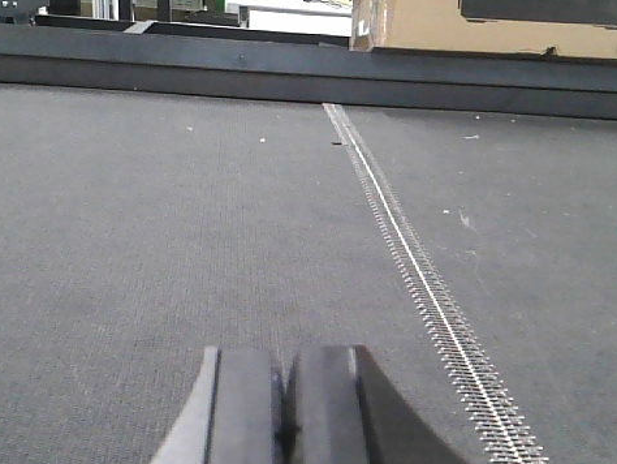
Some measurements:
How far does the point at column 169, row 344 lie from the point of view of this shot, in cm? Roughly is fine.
37

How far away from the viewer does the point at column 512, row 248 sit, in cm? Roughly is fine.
53

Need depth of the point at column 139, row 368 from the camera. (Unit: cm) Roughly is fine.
34

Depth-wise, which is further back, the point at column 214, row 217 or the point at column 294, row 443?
point at column 214, row 217

